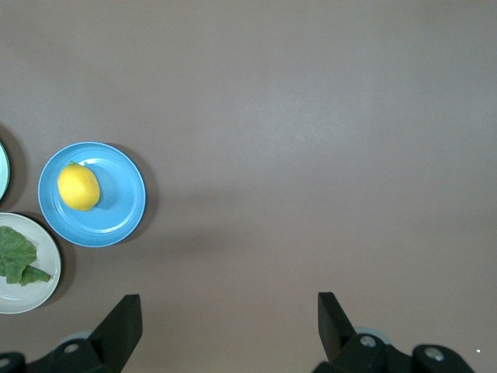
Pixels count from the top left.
1. Suppose the blue plate at 104,225 gets nudged to the left in the picture; would it end up more centred?
No.
2. Suppose the length of the blue plate at 104,225 minus the length of the lemon at 76,183 came out below zero. Must something have gone wrong?
Yes.
3. The lemon at 76,183 is smaller than the blue plate at 104,225 in real life: false or true?
True.
4. If the photo were read like a map with north at the top, which of the lettuce at 18,252 or the lemon at 76,183 would be further south?
The lettuce.
